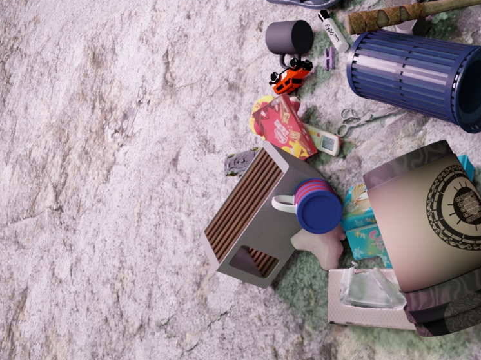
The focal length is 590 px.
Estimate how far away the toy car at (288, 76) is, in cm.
123.4
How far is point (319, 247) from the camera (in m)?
1.02
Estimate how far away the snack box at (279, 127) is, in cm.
116.4
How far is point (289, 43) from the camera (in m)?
1.23
